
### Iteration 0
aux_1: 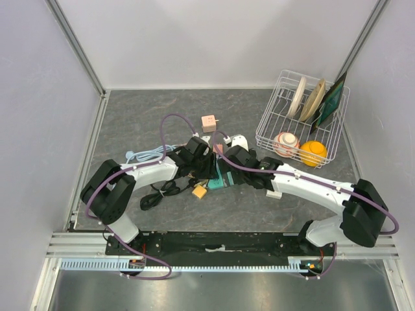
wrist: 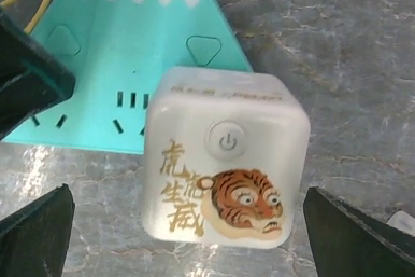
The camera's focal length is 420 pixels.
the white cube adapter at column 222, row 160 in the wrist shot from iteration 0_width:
5.7 cm.

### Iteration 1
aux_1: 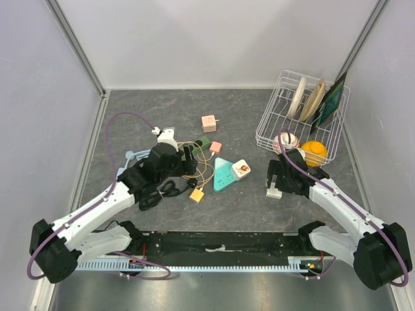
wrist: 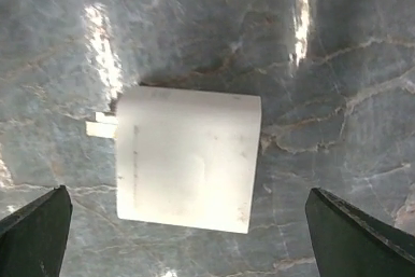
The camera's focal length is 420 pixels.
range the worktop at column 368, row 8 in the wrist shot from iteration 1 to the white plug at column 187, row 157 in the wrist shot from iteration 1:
9.1 cm.
